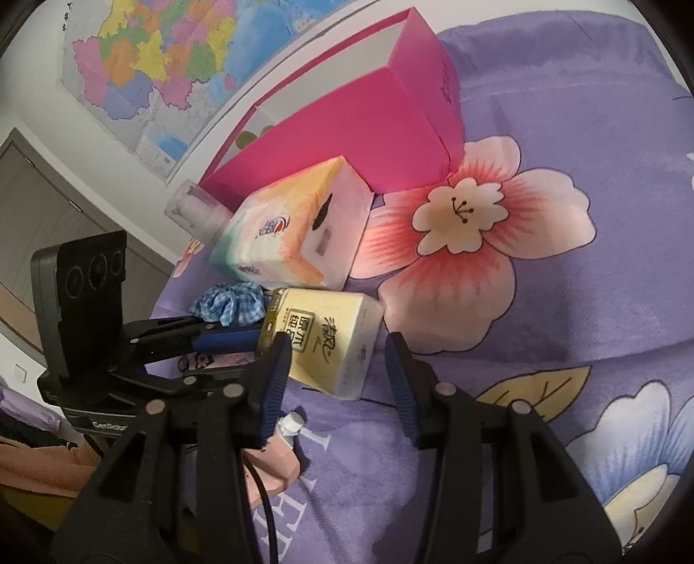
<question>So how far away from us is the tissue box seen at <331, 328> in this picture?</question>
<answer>I'd estimate 5.2 inches.</answer>
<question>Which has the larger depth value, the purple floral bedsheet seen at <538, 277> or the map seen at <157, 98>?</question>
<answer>It's the map.</answer>
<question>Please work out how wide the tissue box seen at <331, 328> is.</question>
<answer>About 2.0 inches across.</answer>
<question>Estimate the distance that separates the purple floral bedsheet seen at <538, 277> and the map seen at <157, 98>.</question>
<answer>About 28.0 inches.</answer>
